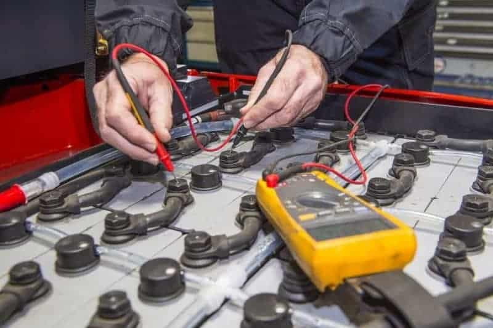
Prompt: What is the distance between the camera and the jacket cuff at x=146, y=38?
Response: Roughly 114.8 centimeters.

Prompt: Which is more close to camera, the spot at x=339, y=245 or the spot at x=440, y=128?
Response: The spot at x=339, y=245.

Prompt: For the spot at x=144, y=127 and the yellow digital multimeter at x=334, y=229, which is farther from the camera?
Response: The spot at x=144, y=127.

Prompt: Let me know the depth of the spot at x=161, y=279.
Response: Roughly 78.5 centimeters.

Prompt: Please determine how far apart the spot at x=339, y=245 and the yellow digital multimeter at x=334, y=229 are.
Response: Roughly 3.7 centimeters.

Prompt: For the log: distance between the jacket cuff at x=146, y=38 and the spot at x=144, y=127?
Response: Roughly 23.3 centimeters.

Prompt: Could you tell me how far apart the spot at x=440, y=128 and the spot at x=161, y=279 really are?
Response: Roughly 59.1 centimeters.

